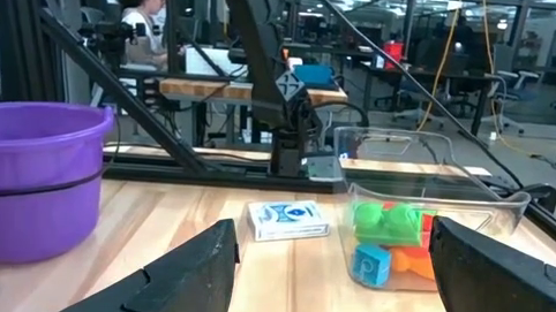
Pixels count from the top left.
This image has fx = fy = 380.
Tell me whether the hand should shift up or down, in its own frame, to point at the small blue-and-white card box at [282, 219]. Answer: down
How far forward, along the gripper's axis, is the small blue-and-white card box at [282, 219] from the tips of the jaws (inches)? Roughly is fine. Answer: 12
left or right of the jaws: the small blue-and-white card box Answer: left
